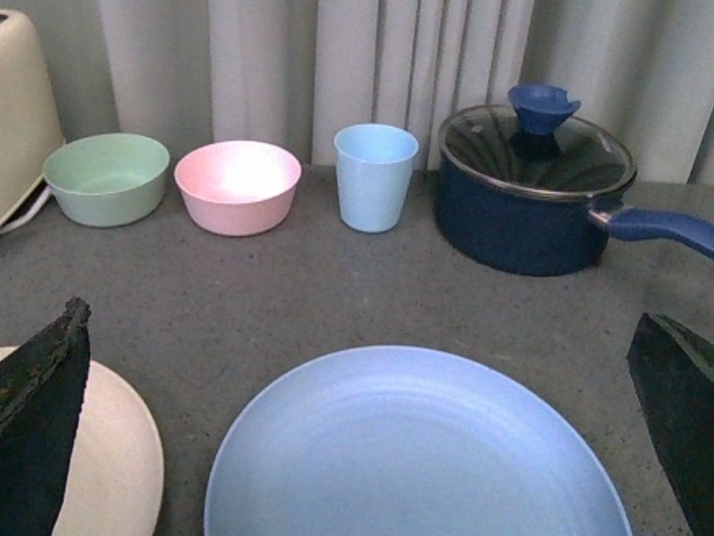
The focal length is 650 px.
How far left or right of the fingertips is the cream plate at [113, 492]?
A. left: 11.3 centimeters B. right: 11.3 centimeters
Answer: A
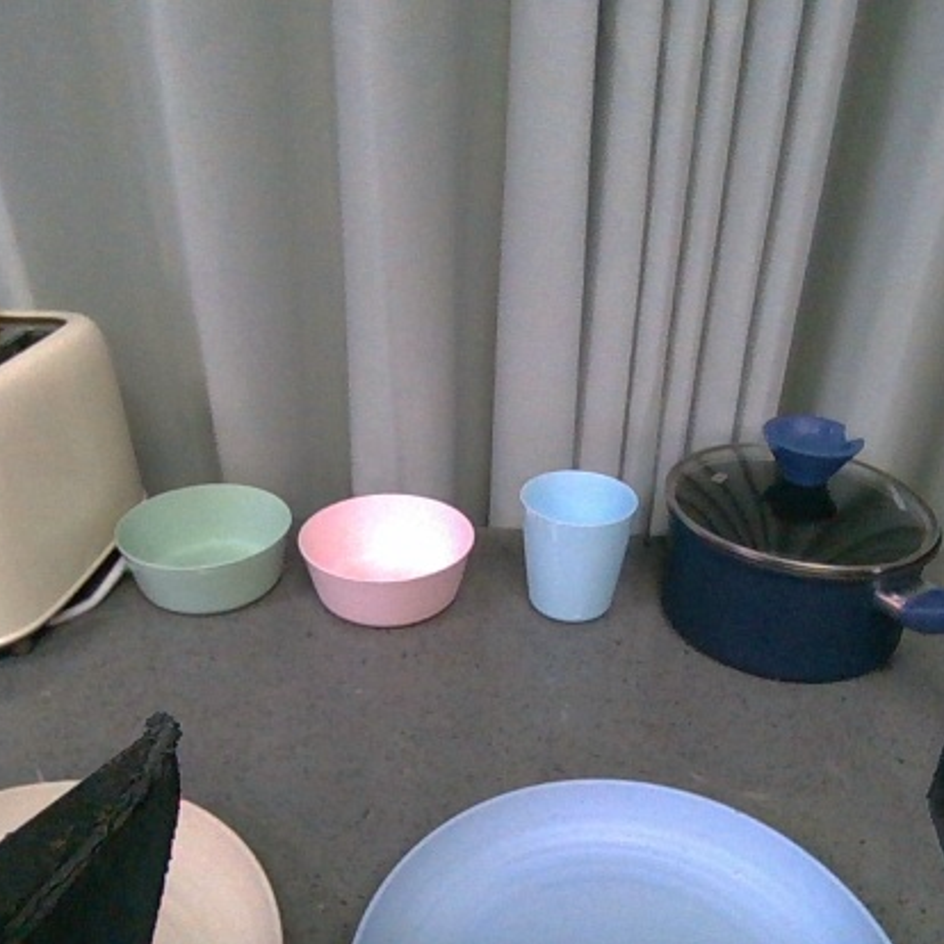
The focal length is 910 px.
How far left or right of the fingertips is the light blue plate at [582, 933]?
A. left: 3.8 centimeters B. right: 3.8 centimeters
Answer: B
